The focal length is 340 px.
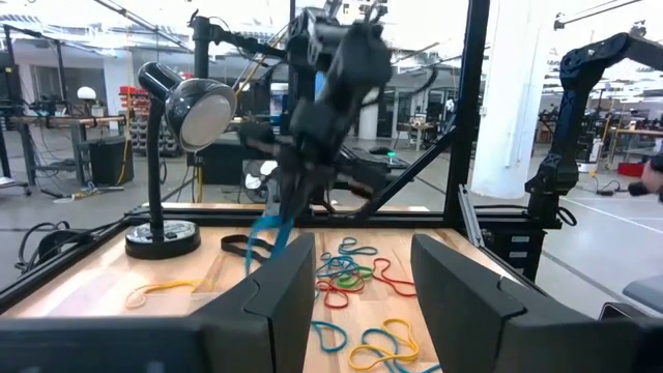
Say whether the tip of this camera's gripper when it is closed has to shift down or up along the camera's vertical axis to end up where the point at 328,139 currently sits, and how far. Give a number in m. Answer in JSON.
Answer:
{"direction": "up", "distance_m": 0.076}

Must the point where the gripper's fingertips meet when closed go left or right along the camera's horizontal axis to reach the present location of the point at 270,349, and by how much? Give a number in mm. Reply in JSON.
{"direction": "left", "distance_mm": 21}

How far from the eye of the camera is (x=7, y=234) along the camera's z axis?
2.346 metres

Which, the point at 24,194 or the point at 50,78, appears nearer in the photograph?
the point at 24,194

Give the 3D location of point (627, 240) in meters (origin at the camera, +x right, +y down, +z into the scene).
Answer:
(2.424, 0.425, 2.747)

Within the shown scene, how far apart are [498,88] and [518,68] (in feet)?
0.799

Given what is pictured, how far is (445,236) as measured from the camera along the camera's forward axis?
2.386ft

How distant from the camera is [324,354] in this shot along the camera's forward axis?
1.226 ft

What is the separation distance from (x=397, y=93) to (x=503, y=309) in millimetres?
4658

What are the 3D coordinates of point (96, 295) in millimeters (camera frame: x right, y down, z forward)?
(-330, 148, 461)

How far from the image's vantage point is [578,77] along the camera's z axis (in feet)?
2.255

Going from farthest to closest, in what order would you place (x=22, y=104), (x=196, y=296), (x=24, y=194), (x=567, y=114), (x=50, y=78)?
(x=50, y=78) → (x=22, y=104) → (x=24, y=194) → (x=567, y=114) → (x=196, y=296)

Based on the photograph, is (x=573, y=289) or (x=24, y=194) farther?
(x=24, y=194)

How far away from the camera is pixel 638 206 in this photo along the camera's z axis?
3.621 meters

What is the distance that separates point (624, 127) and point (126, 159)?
628.4 centimetres

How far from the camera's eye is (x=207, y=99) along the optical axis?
1.694ft

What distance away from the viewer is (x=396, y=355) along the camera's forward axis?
1.220ft

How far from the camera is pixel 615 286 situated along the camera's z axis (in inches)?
82.21

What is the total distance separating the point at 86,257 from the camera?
1.822ft

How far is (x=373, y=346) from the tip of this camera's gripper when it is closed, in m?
0.324

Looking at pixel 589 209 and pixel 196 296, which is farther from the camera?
pixel 589 209

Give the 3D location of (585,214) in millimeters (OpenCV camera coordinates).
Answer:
(2479, 251, 3275)

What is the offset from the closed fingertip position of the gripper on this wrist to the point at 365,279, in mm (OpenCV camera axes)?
(39, 123, 423)

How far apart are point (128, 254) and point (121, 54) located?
15.665ft

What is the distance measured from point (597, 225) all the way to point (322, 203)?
3309 mm

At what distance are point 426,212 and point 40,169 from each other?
13.500 ft

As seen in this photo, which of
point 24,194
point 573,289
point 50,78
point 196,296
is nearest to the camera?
point 196,296
